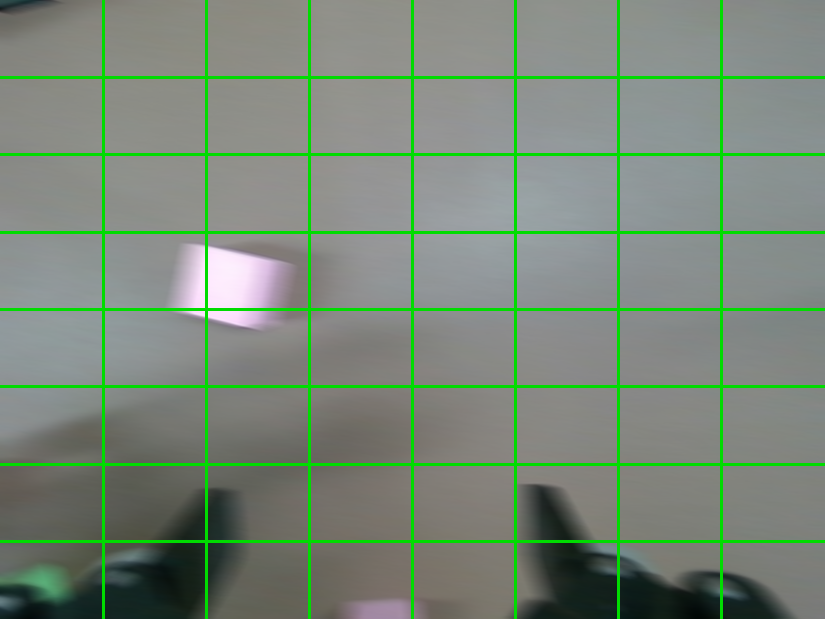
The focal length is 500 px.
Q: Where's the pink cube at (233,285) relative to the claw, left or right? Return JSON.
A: {"estimate": "left"}
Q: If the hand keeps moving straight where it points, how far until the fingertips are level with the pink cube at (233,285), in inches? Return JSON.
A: {"estimate_in": 10.2}
